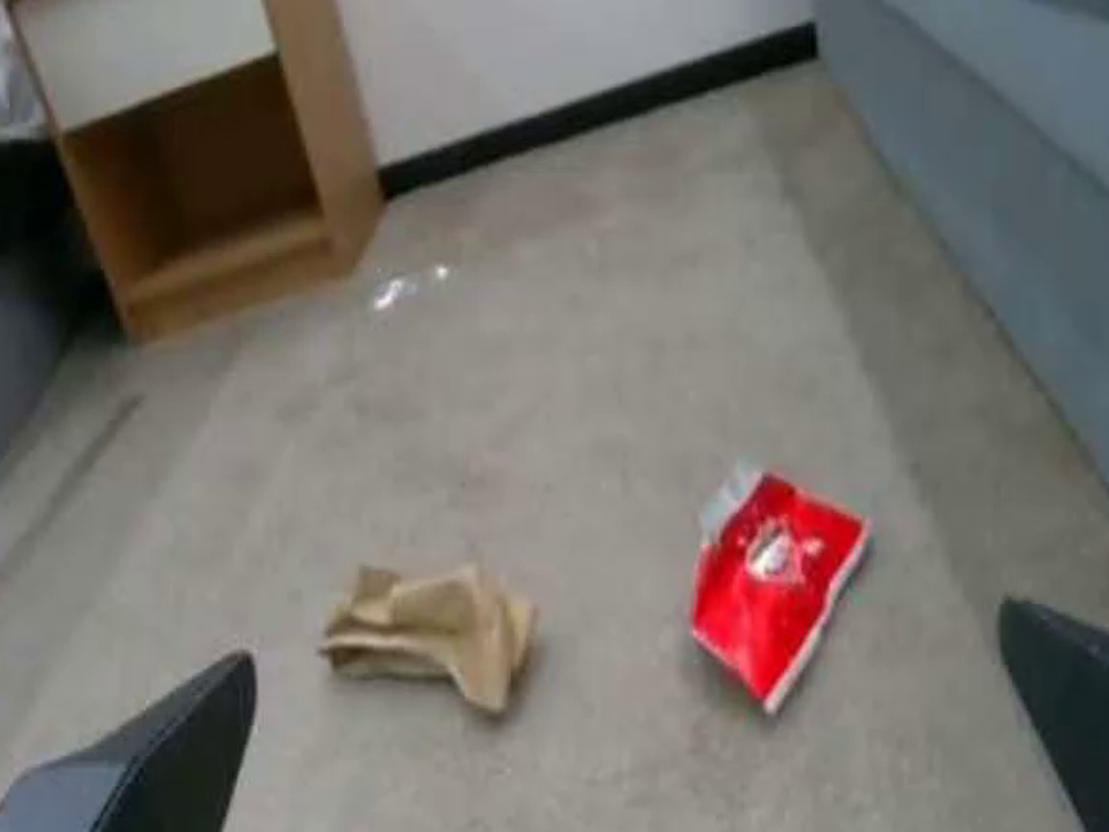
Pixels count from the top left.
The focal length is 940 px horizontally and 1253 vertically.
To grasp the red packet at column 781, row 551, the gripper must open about 9.1 centimeters.
